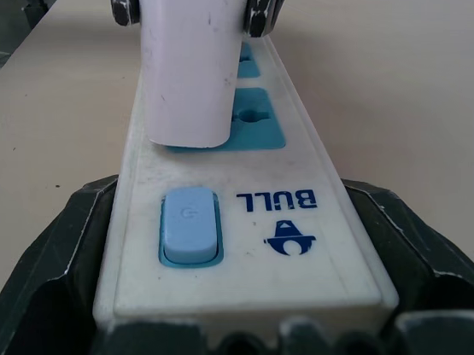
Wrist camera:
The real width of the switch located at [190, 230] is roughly 1.1 cm.
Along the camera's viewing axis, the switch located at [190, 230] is 6.9 cm out.
